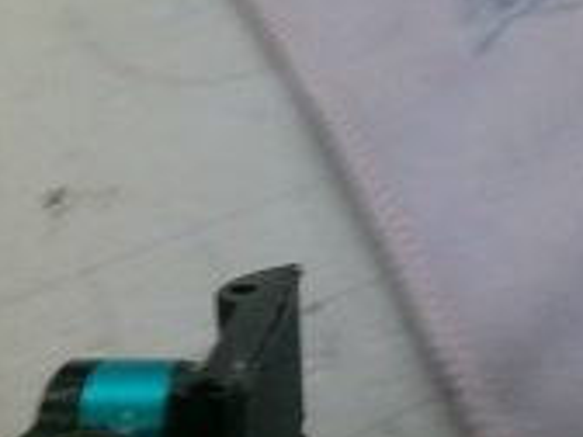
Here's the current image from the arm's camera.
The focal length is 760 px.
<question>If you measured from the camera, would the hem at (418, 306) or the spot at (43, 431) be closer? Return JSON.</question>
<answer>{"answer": "spot at (43, 431)"}</answer>
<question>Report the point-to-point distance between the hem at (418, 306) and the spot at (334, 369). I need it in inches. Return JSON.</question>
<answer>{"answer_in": 0.7}</answer>
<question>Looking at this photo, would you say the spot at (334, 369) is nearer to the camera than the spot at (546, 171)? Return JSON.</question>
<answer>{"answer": true}</answer>
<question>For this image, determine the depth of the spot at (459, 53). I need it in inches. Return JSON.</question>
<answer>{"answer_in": 6.5}</answer>
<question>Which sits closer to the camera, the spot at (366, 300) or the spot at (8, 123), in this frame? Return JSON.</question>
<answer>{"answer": "spot at (366, 300)"}</answer>
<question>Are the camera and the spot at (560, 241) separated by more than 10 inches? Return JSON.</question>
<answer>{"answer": false}</answer>
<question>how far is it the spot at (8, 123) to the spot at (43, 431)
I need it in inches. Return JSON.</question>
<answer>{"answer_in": 3.8}</answer>
